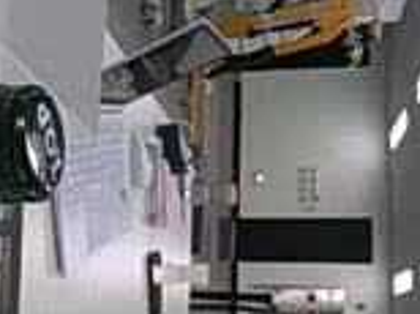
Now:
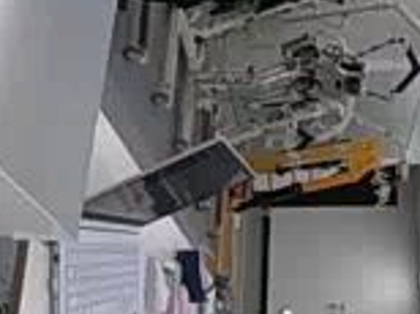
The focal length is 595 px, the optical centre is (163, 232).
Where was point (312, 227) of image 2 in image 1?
[284, 92]
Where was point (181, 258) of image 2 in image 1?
[161, 132]
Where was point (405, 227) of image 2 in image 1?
[376, 87]
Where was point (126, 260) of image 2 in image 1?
[114, 139]
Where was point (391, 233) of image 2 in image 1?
[362, 94]
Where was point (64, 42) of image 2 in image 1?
out of view
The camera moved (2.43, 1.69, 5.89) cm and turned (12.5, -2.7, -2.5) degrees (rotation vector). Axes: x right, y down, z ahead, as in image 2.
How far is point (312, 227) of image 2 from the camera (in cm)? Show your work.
Match in image 1: (284, 92)
Lens distortion: small
Corrected for the turn = (284, 92) rotated by (-12.5, 2.7, 2.5) degrees = (313, 229)
Parallax in y = 229 - 227 = 2 px, too small to triangulate
Depth ≈ 747.0 cm
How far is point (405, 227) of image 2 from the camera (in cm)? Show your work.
Match in image 1: (376, 87)
Lens distortion: small
Corrected for the turn = (376, 87) rotated by (-12.5, 2.7, 2.5) degrees = (405, 228)
Parallax in y = 228 - 227 = 1 px, too small to triangulate
Depth ≈ 722.6 cm
